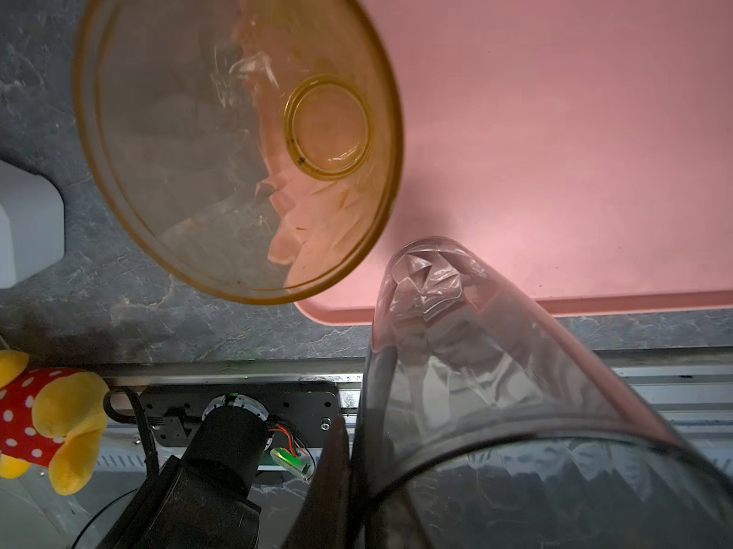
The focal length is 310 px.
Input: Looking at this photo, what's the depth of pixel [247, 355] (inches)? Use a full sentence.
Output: By my estimate, pixel [247, 355] is 11.3 inches from the camera.
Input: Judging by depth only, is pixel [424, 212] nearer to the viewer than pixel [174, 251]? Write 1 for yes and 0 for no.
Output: 0
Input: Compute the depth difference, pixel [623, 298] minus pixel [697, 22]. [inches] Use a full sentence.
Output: In this image, pixel [623, 298] is behind pixel [697, 22] by roughly 2.8 inches.
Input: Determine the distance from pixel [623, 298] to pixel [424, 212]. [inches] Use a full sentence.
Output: The real-world distance between pixel [623, 298] and pixel [424, 212] is approximately 6.6 inches.
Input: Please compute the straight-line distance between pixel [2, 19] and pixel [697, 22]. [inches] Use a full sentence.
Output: A string stretched from pixel [2, 19] to pixel [697, 22] would measure 16.7 inches.
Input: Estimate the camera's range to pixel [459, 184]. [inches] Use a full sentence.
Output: The distance between the lens and pixel [459, 184] is 8.4 inches.
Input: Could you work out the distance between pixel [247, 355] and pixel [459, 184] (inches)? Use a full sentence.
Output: The real-world distance between pixel [247, 355] and pixel [459, 184] is approximately 9.1 inches.
